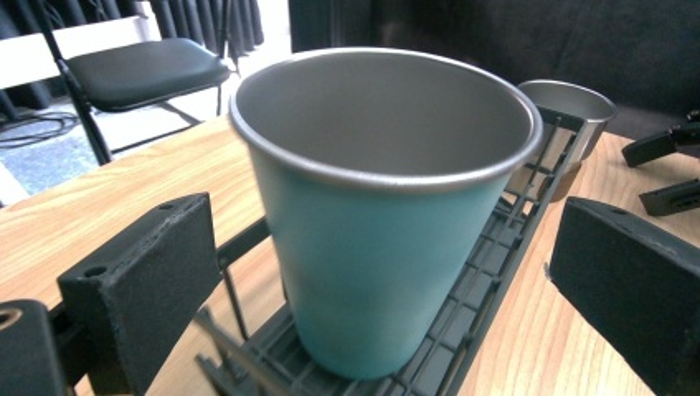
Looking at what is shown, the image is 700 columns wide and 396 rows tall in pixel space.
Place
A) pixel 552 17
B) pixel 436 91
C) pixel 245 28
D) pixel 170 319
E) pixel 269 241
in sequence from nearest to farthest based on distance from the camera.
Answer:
pixel 170 319, pixel 436 91, pixel 269 241, pixel 552 17, pixel 245 28

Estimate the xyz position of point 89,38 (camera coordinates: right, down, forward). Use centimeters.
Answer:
(-104.9, -64.4, 143.2)

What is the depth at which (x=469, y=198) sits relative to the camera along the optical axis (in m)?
0.079

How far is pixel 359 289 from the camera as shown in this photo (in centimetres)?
9.7

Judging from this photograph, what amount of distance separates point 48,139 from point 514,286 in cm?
189.3

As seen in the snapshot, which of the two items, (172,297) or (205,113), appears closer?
(172,297)

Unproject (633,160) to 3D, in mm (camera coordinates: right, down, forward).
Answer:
(290, -38, 364)

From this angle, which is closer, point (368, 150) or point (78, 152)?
point (368, 150)

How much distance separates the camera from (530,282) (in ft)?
0.825

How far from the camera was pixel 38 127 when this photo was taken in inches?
61.51

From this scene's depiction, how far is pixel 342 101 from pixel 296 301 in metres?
0.076

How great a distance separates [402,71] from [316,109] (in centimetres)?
3.6

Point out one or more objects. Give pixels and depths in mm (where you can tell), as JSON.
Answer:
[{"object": "teal metal cup", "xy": [380, 230], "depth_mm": 79}, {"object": "black wire rack", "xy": [496, 264]}]

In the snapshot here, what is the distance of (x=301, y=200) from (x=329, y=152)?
6.7 centimetres

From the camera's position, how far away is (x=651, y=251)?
0.213ft

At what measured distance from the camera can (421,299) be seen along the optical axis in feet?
0.351

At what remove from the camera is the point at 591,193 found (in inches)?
13.08

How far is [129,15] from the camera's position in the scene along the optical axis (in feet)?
5.399
